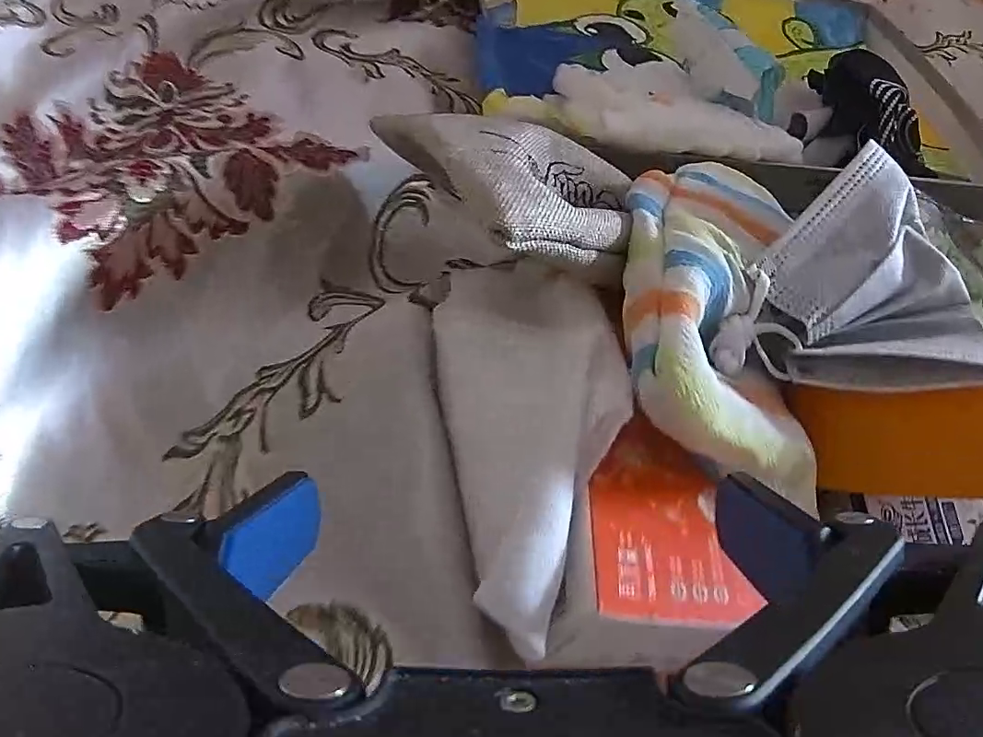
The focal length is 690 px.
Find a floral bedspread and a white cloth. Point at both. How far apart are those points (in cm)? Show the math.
Floral bedspread: pixel (103, 252), depth: about 18.7 cm
White cloth: pixel (533, 373), depth: about 18.9 cm
Offset across the image: about 13.8 cm
Depth offset = 18.9 - 18.7 = 0.2 cm
Distance = sqrt(offset across the image^2 + depth offset^2) = sqrt(13.8^2 + 0.2^2) = 13.8 cm
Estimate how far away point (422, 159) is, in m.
0.22
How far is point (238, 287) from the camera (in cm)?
22.8
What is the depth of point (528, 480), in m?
0.17
